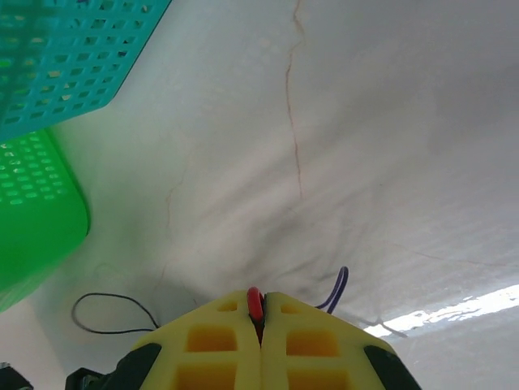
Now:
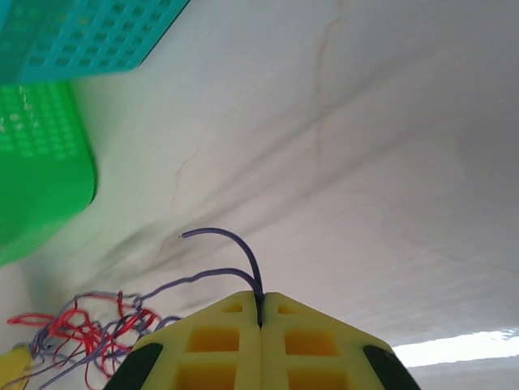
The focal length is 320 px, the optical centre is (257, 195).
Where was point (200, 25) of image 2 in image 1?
[166, 56]
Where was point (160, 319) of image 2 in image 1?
hidden
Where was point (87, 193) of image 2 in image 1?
[82, 228]
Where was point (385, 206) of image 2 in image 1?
[365, 212]
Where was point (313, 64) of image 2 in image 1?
[279, 86]
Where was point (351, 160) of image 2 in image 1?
[328, 173]
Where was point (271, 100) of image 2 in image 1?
[245, 123]
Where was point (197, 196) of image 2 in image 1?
[189, 219]
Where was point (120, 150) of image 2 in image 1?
[107, 182]
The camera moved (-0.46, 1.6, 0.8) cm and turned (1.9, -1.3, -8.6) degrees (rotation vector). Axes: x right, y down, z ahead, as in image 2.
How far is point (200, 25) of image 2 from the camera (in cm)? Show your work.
In image 1: (166, 56)
Lens distortion: small
Corrected for the turn = (166, 56) rotated by (-1.9, 1.3, 8.6) degrees = (196, 58)
Disparity in y = 58 - 25 = 33 px
Pixels from centre = 58 - 195 = -137 px
Depth = (focal length · move down - pixels from centre · move ahead) / disparity = (320 · 1.6 - (-137) · 0.8) / 33 = (512 - (-109.6)) / 33 = 621.6 / 33 = 18.8 cm
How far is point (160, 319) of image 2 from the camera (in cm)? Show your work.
In image 1: hidden, so can't triangulate
Depth by eye ≈ 24.7 cm
